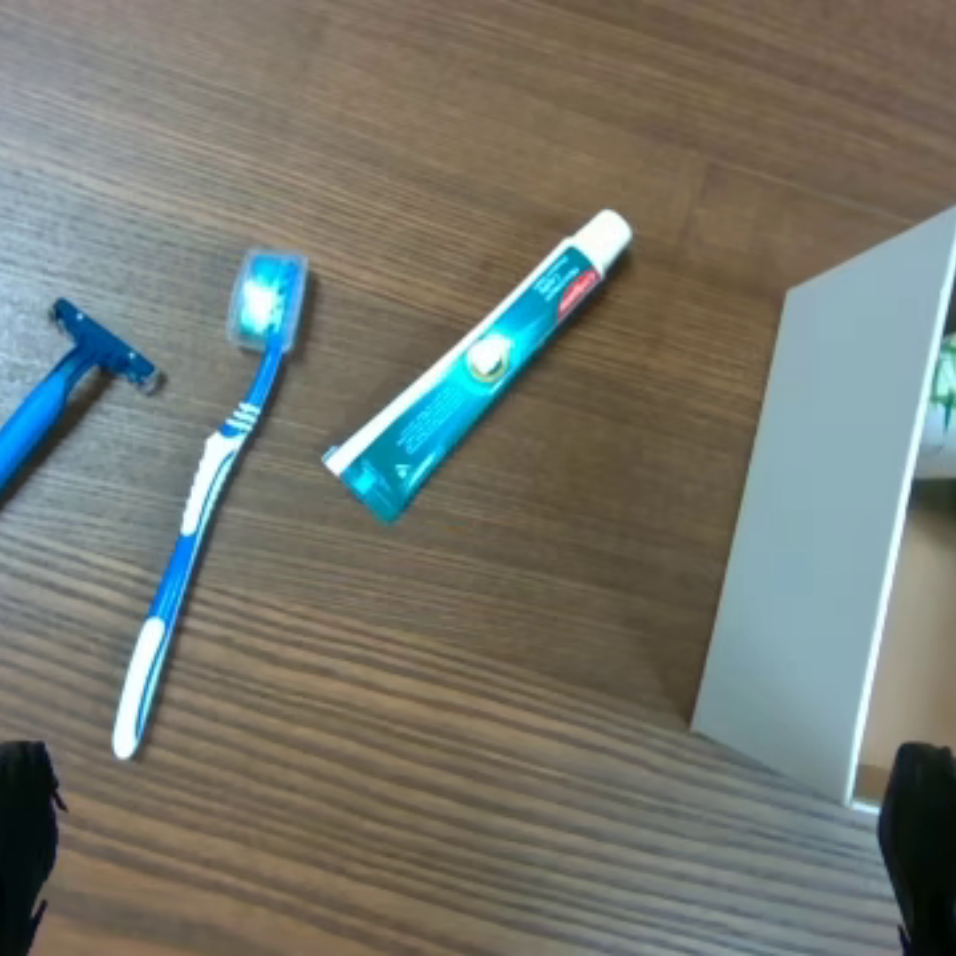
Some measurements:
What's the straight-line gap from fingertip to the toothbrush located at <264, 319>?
240 millimetres
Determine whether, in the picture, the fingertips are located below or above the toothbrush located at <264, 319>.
Below
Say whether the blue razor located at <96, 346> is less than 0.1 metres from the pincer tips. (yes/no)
No
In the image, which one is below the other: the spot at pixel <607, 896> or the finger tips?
The spot at pixel <607, 896>
